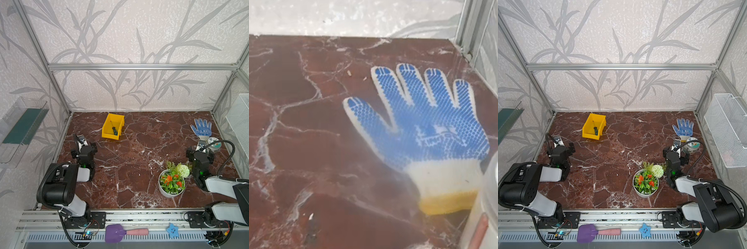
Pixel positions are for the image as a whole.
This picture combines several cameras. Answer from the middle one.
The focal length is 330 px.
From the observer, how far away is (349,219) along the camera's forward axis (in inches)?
9.94

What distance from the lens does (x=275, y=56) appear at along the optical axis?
41.5 cm

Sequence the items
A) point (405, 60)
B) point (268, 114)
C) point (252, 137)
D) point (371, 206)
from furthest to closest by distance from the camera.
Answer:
1. point (405, 60)
2. point (268, 114)
3. point (252, 137)
4. point (371, 206)

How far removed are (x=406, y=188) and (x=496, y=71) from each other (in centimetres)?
31.1

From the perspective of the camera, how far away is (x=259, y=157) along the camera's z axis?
11.51 inches

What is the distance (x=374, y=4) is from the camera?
50.5 centimetres

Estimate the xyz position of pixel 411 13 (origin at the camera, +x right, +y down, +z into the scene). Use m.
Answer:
(0.063, -0.160, 0.525)

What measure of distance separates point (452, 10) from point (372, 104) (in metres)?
0.265

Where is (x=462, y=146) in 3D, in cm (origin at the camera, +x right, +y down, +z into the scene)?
(8.9, 2.1, 31.8)

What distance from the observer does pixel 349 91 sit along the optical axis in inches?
14.90

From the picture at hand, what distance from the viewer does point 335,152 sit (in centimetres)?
30.4

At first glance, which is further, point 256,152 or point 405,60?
point 405,60

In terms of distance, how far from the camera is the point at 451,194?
259 millimetres

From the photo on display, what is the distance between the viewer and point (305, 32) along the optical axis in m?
0.505

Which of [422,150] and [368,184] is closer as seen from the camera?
[368,184]

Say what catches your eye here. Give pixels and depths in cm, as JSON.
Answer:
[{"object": "blue-dotted white work glove", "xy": [426, 129], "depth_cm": 33.5}]

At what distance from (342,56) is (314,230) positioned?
0.793 ft

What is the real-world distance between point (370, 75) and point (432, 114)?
96 mm
